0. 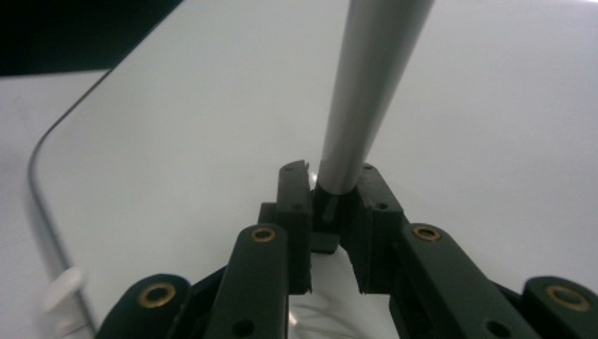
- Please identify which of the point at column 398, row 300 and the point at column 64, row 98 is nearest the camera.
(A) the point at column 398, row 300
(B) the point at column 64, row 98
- A
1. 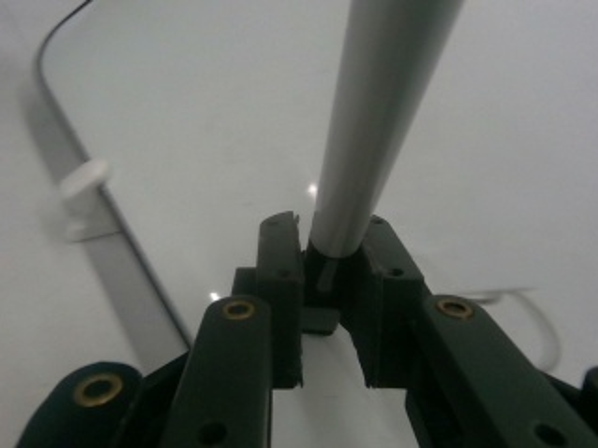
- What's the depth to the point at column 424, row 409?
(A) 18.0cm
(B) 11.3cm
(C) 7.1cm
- C
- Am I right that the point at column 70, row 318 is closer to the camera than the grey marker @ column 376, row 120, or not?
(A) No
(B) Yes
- A
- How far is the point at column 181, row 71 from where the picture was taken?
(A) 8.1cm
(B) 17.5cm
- B
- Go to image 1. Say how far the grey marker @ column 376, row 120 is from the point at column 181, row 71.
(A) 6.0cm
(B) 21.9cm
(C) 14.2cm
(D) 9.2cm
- C
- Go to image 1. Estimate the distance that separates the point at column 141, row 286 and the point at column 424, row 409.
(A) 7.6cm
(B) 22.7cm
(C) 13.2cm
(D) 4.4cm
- C
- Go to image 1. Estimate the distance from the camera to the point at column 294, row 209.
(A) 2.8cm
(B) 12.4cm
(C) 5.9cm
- B
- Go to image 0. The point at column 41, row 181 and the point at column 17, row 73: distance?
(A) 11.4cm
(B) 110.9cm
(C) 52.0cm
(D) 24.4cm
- D
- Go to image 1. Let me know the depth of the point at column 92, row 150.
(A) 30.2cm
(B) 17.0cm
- B
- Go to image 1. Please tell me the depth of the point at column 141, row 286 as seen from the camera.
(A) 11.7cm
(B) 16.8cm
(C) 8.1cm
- B
